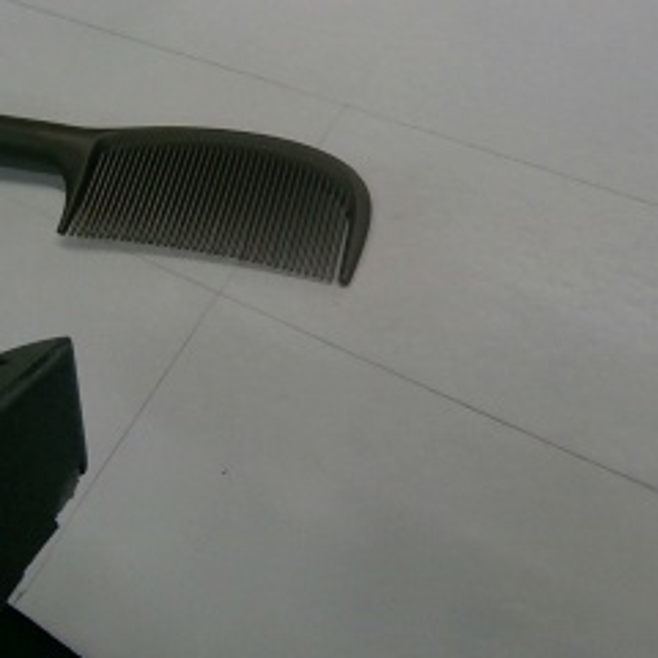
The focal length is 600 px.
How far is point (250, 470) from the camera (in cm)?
17.5
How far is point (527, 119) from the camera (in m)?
0.221
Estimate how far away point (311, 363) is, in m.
0.188
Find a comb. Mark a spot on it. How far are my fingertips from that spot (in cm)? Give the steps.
Where the fingertips would meet: at (364, 363), depth ≈ 11.2 cm
Comb: at (152, 179), depth ≈ 21.6 cm
Ahead = object depth - fingertip depth = 21.6 - 11.2 = 10.4 cm
Right of the fingertips ≈ -6.9 cm
Down from the fingertips ≈ -6.1 cm
Distance = sqrt(ahead^2 + right^2 + down^2) = sqrt(10.4^2 + (-6.9)^2 + (-6.1)^2) = 13.9 cm
